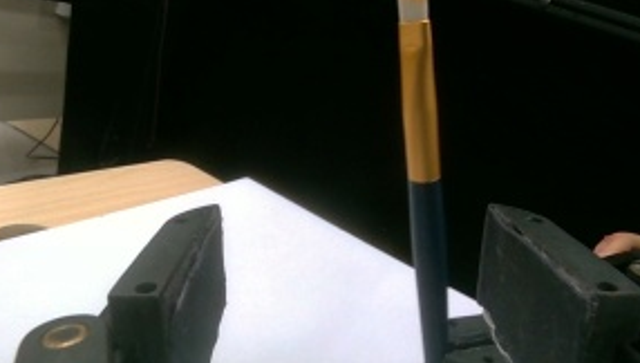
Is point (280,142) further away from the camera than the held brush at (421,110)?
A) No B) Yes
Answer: B) Yes
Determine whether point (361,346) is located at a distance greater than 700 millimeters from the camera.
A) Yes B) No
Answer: B) No
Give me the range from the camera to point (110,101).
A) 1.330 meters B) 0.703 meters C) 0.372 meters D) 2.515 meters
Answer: A) 1.330 meters
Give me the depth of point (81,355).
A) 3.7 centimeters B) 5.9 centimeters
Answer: B) 5.9 centimeters
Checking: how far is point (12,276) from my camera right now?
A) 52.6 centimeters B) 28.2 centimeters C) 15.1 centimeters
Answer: B) 28.2 centimeters
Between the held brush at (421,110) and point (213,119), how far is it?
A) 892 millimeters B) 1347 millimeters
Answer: B) 1347 millimeters
